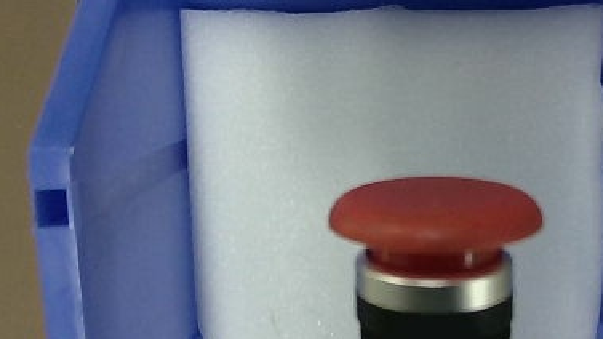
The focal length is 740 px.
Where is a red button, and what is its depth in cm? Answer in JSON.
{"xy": [435, 219], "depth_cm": 13.9}
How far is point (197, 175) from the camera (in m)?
0.304
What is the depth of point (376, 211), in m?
0.145
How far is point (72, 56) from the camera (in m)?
0.216
